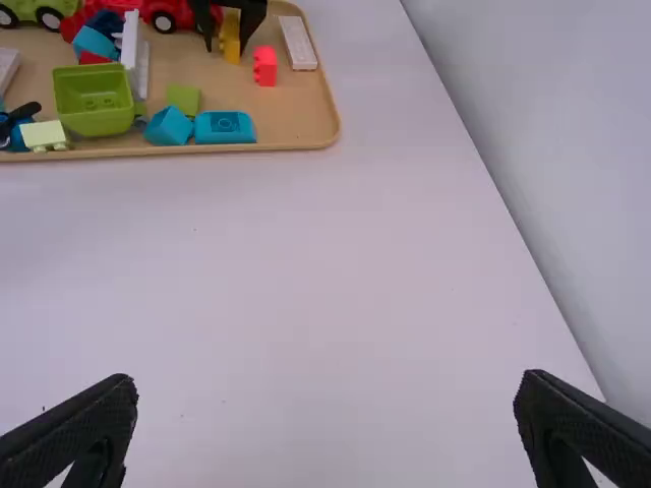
What two moves in the plane normal to the approach direction would put the TCP in line with the turquoise block at pixel (x=216, y=127)?
A. 11.8 centimetres to the right; 0.5 centimetres up
B. 11.8 centimetres to the left; 0.5 centimetres up
=> B
Tell me how to nudge the arm so it's aiming right at the green plastic box at pixel (x=94, y=97).
A. 23.5 centimetres to the left; 3.7 centimetres up
B. 23.5 centimetres to the left; 3.7 centimetres down
C. 23.5 centimetres to the right; 3.7 centimetres up
D. 23.5 centimetres to the right; 3.7 centimetres down
=> A
What's the depth of the turquoise block at pixel (x=216, y=127) in this frame?
A. 41.5 centimetres
B. 21.8 centimetres
=> A
Is the green plastic box at pixel (x=94, y=97) beyond where the jaws end up after a 20 centimetres advance along their pointing direction?
A. No
B. Yes
=> B
